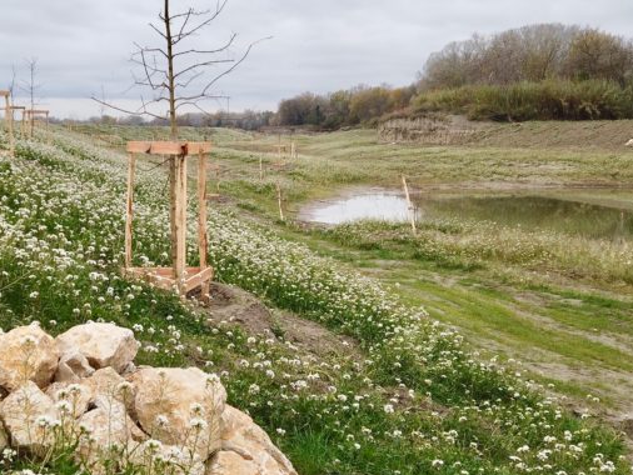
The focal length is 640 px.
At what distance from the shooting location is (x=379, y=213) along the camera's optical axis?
145ft

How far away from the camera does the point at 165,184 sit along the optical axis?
98.9 feet

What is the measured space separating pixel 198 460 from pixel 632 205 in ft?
165

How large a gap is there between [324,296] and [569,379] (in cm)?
525

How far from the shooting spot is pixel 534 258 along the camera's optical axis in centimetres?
2771

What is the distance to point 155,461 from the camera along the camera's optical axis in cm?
440

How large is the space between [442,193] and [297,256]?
39588 mm

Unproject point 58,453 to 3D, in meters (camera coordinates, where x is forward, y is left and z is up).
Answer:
(4.30, 1.85, -1.56)

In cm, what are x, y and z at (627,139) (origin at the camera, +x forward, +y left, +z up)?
(7922, -3398, 1100)

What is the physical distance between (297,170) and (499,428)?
57028mm

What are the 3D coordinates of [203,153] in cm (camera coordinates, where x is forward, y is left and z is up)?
(1081, 198, 145)

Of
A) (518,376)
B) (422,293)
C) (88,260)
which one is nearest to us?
(88,260)

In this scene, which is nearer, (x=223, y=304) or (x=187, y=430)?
(x=187, y=430)

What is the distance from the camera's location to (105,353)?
6043mm

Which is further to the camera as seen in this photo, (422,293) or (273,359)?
(422,293)

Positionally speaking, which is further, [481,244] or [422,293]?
[481,244]

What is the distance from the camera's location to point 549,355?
1589 cm

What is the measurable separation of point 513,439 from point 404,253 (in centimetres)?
1841

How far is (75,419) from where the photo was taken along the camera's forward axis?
4.55m

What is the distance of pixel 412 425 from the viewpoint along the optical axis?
921 centimetres

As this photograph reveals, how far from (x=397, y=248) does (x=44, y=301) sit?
22.1 meters

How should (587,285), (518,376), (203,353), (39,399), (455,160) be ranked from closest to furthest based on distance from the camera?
1. (39,399)
2. (203,353)
3. (518,376)
4. (587,285)
5. (455,160)

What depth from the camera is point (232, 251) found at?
54.4 ft
